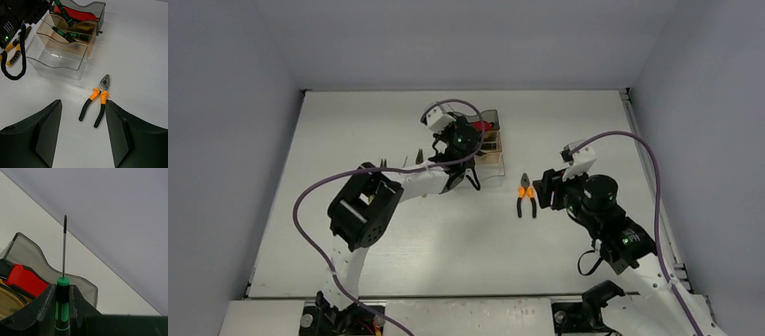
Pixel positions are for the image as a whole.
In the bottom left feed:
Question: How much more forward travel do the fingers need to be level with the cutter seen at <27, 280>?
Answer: 42 millimetres

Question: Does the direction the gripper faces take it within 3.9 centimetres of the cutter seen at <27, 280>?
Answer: nope

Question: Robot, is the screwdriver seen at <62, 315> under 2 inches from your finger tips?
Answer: yep

